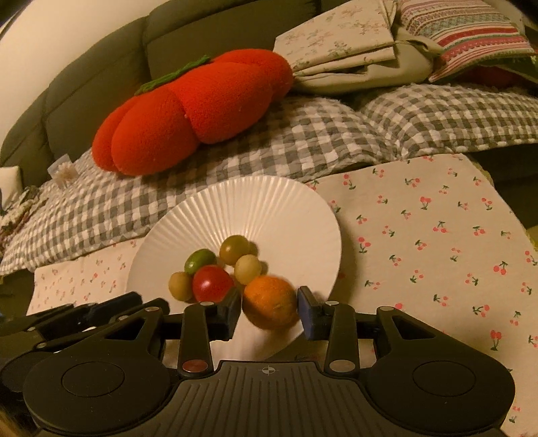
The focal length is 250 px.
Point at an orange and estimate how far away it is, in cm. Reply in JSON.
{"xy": [271, 302], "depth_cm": 12.5}
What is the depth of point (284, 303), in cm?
12.6
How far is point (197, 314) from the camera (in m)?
0.09
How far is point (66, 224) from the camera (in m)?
0.35
